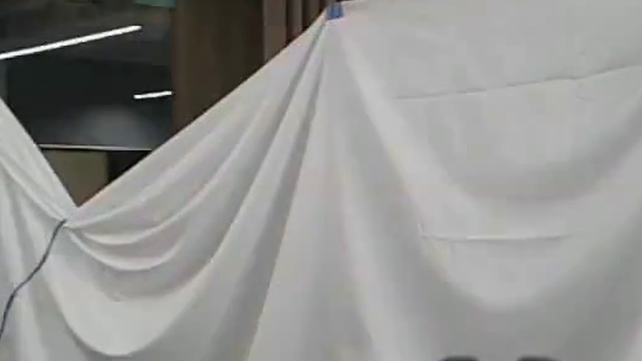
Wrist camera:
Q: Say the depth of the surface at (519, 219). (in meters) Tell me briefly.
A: Seen from the camera, the surface at (519, 219) lies at a depth of 1.55 m.
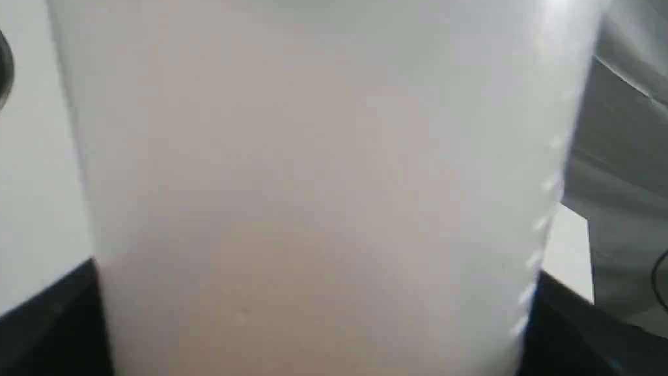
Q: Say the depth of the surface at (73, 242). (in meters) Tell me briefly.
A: Seen from the camera, the surface at (73, 242) lies at a depth of 0.35 m.
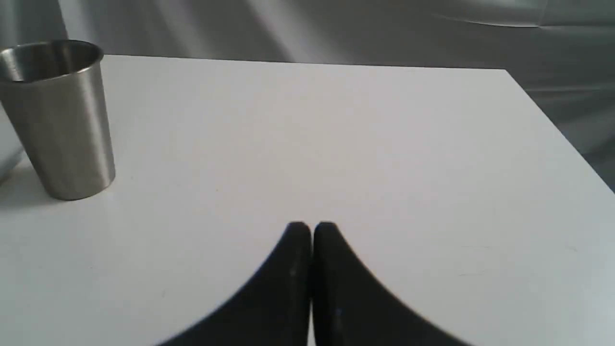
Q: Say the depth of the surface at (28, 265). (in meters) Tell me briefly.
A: Seen from the camera, the surface at (28, 265) lies at a depth of 0.32 m.
